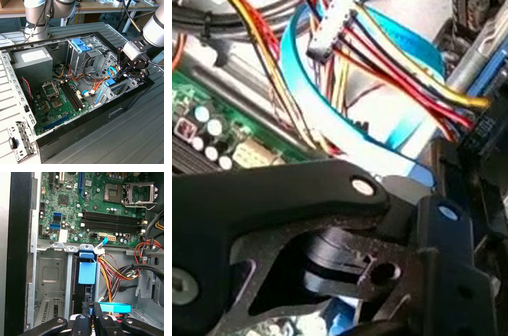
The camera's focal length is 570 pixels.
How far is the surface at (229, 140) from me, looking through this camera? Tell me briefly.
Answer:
The camera is 0.332 m from the surface at (229, 140).
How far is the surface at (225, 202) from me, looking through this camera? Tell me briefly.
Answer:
The camera is 0.093 m from the surface at (225, 202).
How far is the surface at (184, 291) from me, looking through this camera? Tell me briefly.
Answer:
The camera is 0.075 m from the surface at (184, 291).
